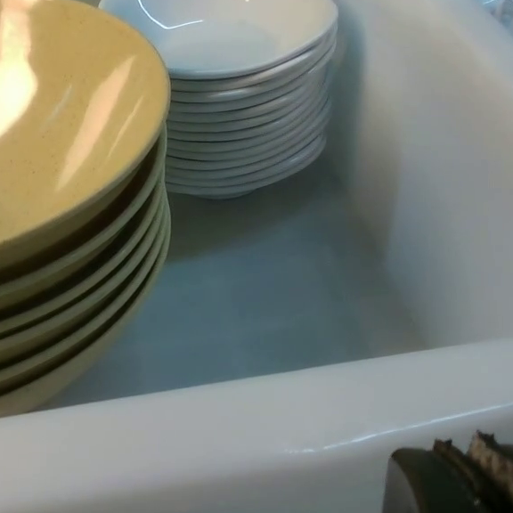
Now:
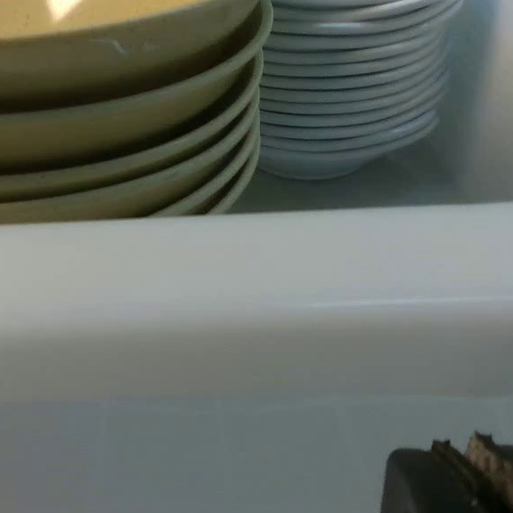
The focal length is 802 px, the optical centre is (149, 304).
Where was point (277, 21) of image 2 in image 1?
[178, 92]
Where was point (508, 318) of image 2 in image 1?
[305, 461]
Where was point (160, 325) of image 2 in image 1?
[97, 491]
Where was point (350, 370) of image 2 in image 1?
[217, 498]
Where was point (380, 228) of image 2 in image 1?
[230, 399]
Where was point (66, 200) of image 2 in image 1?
[25, 335]
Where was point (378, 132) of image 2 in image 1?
[275, 164]
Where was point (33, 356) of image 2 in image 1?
out of view
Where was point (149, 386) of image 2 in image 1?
out of view
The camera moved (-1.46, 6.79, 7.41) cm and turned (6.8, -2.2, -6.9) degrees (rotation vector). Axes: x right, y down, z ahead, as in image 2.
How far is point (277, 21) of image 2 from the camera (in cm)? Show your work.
In image 1: (178, 92)
Lens distortion: small
Without the rotation = (178, 92) rotated by (-6.8, 2.2, 6.9) degrees = (227, 197)
Shift in y = 197 - 21 = 176 px
Pixels from centre = 197 - 304 = -107 px
Depth = (focal length * move down - pixels from centre * move ahead) / shift = (802 * 6.79 - (-107) * 7.41) / 176 = (5445.58 - (-792.87)) / 176 = 6238.45 / 176 = 35.4 cm
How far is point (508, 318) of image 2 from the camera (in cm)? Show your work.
In image 1: (305, 461)
Lens distortion: small
Without the rotation = (305, 461) rotated by (-6.8, 2.2, 6.9) degrees = (316, 585)
Shift in y = 585 - 318 = 267 px
Pixels from centre = 585 - 304 = 281 px
Depth = (focal length * move down - pixels from centre * move ahead) / shift = (802 * 6.79 - 281 * 7.41) / 267 = (5445.58 - 2082.21) / 267 = 3363.37 / 267 = 12.6 cm
